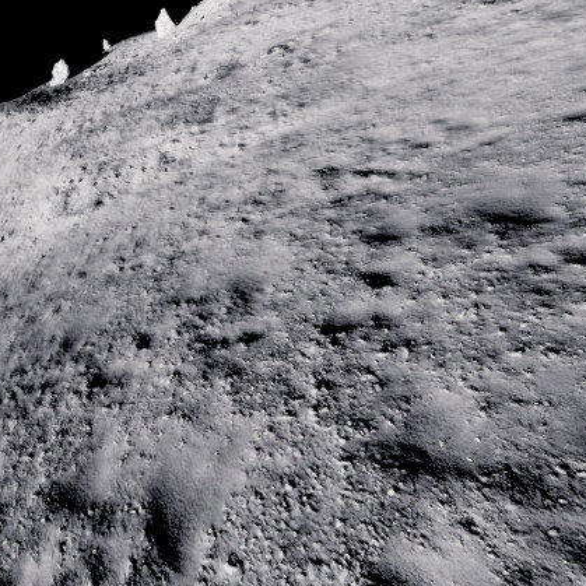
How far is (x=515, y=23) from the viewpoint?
514 inches

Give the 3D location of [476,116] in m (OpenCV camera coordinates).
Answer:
(3.70, -3.62, 9.74)

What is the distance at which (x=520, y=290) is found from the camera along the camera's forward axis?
207 inches

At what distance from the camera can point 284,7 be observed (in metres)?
31.1

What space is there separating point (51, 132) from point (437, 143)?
120 ft

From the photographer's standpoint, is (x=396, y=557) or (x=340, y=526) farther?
(x=340, y=526)

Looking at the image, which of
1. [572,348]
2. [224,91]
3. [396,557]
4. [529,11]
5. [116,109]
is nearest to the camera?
[396,557]

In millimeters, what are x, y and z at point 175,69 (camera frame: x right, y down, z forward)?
(-8671, -16249, 32017)

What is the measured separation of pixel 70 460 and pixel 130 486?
4.50 feet

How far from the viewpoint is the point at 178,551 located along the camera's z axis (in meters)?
4.07

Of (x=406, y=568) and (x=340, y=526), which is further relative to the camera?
(x=340, y=526)

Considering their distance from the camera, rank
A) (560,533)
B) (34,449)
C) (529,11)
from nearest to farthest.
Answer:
1. (560,533)
2. (34,449)
3. (529,11)

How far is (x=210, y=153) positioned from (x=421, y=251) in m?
11.7

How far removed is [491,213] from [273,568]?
5469 millimetres

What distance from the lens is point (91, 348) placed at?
8.20 m

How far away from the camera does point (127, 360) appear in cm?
734

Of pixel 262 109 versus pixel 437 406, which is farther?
pixel 262 109

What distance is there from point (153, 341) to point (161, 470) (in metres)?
2.94

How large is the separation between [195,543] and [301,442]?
1.39 metres

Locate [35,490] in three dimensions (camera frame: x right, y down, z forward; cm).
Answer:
(-340, 260, 552)

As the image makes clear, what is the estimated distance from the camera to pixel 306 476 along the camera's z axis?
426 centimetres

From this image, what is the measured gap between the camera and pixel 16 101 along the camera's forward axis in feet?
172

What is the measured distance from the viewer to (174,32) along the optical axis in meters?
48.5
